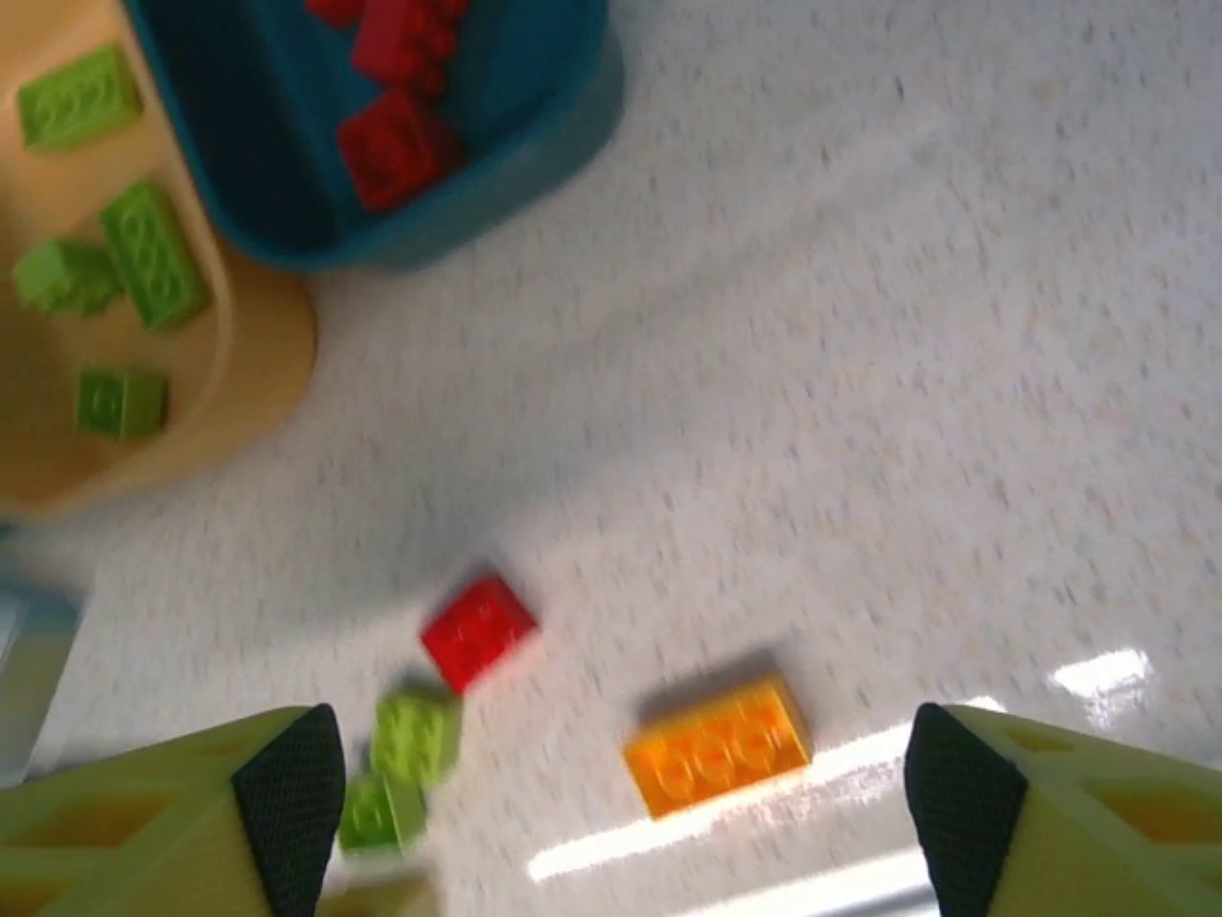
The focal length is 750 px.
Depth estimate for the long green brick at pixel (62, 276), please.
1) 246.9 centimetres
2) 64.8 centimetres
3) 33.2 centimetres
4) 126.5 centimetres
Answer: 3
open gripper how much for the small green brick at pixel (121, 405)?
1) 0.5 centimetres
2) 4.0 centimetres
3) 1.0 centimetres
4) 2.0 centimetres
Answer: 2
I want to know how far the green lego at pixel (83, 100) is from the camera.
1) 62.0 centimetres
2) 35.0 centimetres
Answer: 2
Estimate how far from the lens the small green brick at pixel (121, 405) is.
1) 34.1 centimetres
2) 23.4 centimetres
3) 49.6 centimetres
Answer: 1
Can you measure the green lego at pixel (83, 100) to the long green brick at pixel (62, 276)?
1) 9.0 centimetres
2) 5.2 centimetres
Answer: 1
